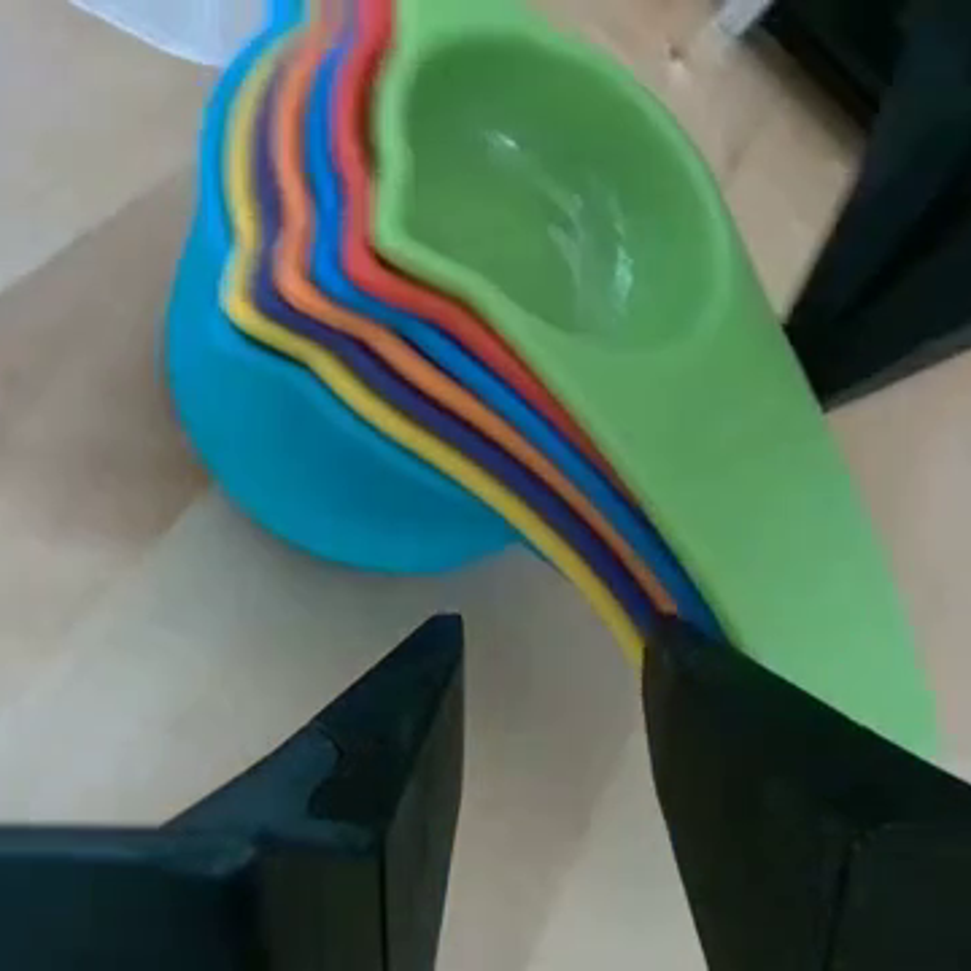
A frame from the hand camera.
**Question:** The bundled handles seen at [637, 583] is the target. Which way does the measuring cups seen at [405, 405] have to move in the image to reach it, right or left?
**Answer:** Right.

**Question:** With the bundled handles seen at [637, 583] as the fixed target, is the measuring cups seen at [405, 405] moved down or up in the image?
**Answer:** Down.

